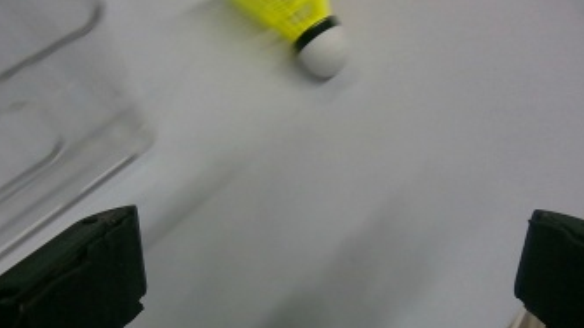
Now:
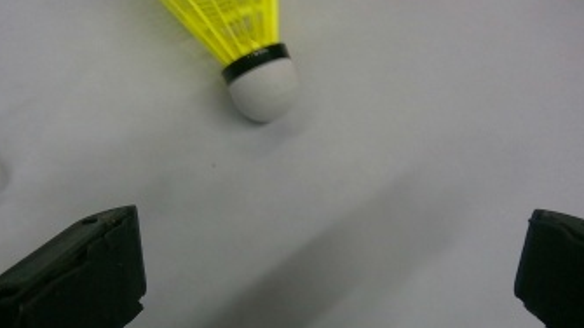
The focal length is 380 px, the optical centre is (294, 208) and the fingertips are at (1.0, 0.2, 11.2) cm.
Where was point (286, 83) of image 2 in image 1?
[340, 43]
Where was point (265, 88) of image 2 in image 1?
[326, 48]
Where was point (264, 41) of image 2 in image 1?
[318, 17]
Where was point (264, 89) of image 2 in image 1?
[325, 49]
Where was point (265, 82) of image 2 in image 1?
[325, 44]
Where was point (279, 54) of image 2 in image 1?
[332, 24]
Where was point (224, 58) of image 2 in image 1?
[293, 37]
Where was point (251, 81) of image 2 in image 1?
[315, 44]
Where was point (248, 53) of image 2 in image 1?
[309, 27]
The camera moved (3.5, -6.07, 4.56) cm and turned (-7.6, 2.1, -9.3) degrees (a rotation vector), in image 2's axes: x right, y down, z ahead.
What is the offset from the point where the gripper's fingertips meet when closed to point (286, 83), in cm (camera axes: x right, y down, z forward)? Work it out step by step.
Same point in image 1: (340, 43)
Lens distortion: small
Corrected for the turn = (340, 43) rotated by (7.6, -2.1, 9.3) degrees = (361, -10)
Parallax in y = -10 - 83 = -93 px
Pixels from centre = -10 - 208 = -218 px
Depth = (focal length * move down - pixels from centre * move ahead) / parallax = (380 * (-6.07) - (-218) * 4.56) / (-93) = (-2306.6 - (-994.08)) / (-93) = -1312.52 / (-93) = 14.1 cm
Right of the camera = (x - centre x) * depth / focal length = (286 - 294) * 14.1 / 380 = -0.3 cm
Down from the camera = (y - centre y) * depth / focal length = (83 - 208) * 14.1 / 380 = -4.6 cm
Offset = (right, down, depth) - fingertips = (-0.3, -4.6, 14.1) - (1.0, 0.2, 11.2) = (-1.3, -4.8, 2.9) cm
Between the fingers? no
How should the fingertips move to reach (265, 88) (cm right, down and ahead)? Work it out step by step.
Same point in image 1: (326, 48)
Lens distortion: small
Corrected for the turn = (326, 48) rotated by (7.6, -2.1, 9.3) degrees = (345, -7)
Parallax in y = -7 - 88 = -95 px
Pixels from centre = -7 - 208 = -215 px
Depth = (focal length * move down - pixels from centre * move ahead) / parallax = (380 * (-6.07) - (-215) * 4.56) / (-95) = (-2306.6 - (-980.4)) / (-95) = -1326.2 / (-95) = 14.0 cm
Right of the camera = (x - centre x) * depth / focal length = (265 - 294) * 14.0 / 380 = -1.1 cm
Down from the camera = (y - centre y) * depth / focal length = (88 - 208) * 14.0 / 380 = -4.4 cm
Offset = (right, down, depth) - fingertips = (-1.1, -4.4, 14.0) - (1.0, 0.2, 11.2) = (-2.1, -4.6, 2.8) cm
Between the fingers? no
